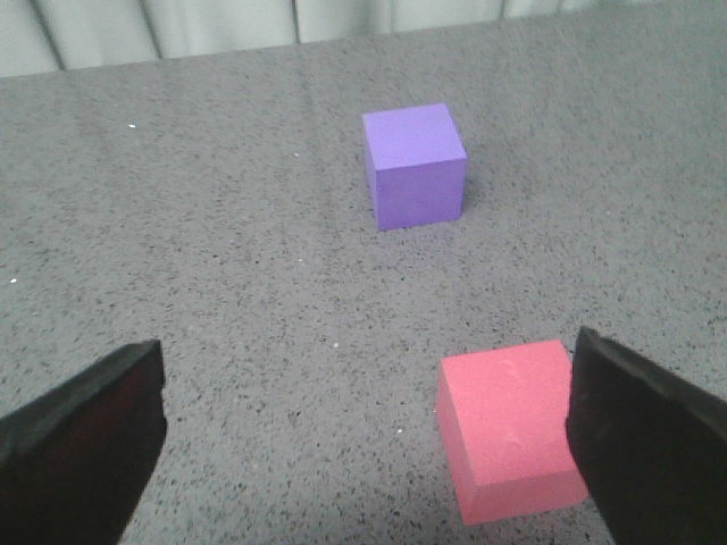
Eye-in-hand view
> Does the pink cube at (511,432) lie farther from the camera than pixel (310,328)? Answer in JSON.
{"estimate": false}
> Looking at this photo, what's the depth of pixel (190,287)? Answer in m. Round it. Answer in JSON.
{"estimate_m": 0.38}
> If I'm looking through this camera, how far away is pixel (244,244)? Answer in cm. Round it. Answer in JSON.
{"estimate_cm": 40}
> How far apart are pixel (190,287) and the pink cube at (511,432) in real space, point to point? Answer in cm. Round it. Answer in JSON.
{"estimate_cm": 23}
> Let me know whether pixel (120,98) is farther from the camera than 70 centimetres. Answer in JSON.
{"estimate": false}
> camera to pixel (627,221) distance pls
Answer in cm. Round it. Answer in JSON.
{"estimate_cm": 40}
